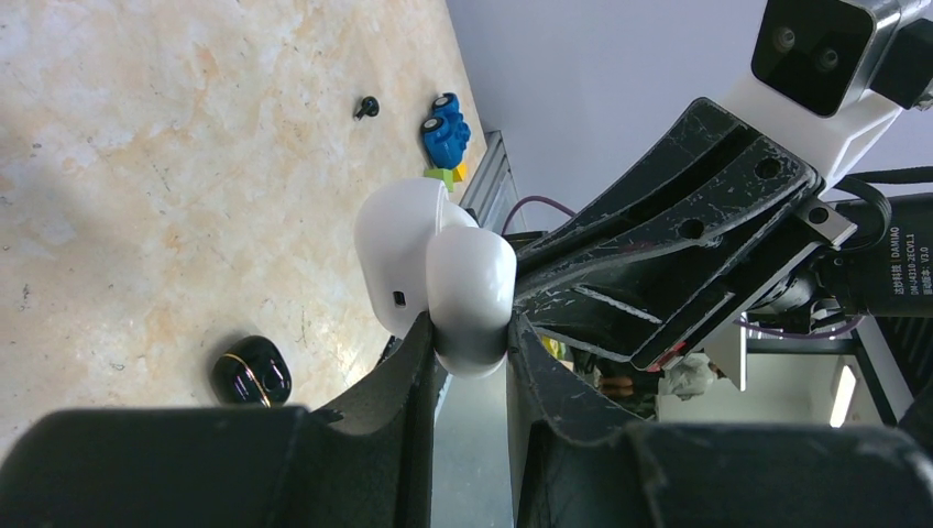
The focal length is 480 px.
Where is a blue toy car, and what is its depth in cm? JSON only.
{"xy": [445, 129], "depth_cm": 54.3}
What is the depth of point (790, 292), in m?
0.236
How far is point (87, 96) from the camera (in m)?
0.228
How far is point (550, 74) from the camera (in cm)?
71.4
